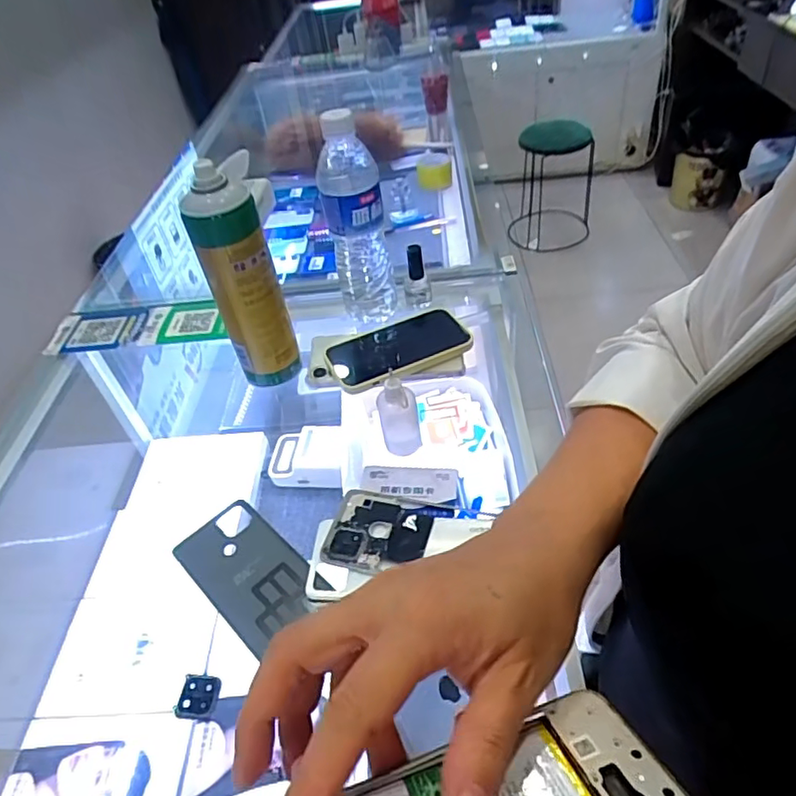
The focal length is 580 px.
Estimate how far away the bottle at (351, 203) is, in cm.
63.9
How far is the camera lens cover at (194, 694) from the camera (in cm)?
40.2
